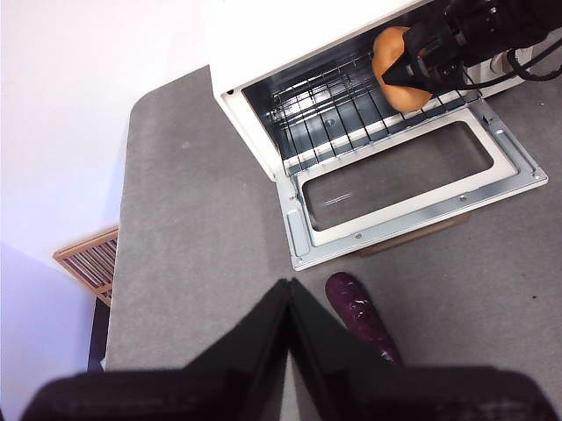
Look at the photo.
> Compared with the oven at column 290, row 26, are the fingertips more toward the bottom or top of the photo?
bottom
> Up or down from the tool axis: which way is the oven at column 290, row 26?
up
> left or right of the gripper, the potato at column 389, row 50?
right
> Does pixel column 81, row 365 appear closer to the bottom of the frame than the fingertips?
yes
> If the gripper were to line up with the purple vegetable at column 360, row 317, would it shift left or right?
right
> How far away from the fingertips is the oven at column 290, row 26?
40.3 centimetres
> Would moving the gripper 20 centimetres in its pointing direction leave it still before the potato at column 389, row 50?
yes
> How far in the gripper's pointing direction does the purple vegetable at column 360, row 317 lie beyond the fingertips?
24.6 centimetres
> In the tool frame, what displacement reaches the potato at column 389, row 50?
right: 11.1 centimetres, up: 8.3 centimetres and forward: 37.2 centimetres
